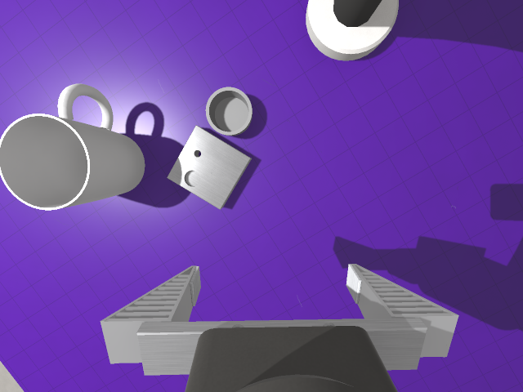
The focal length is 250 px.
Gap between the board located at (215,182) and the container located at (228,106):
0.6 cm
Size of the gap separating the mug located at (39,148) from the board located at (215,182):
3.3 cm
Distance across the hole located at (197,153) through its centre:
0.8 cm
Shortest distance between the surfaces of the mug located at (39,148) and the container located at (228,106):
8.8 cm
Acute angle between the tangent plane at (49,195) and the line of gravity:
1°
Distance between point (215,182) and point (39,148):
16.7 cm
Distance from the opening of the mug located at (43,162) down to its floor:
9.3 cm
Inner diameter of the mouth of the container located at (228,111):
4.2 cm
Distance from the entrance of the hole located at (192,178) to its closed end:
0.5 cm
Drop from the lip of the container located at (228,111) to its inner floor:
2.0 cm
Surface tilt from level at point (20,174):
90°
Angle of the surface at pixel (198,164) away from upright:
90°
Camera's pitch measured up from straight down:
7°
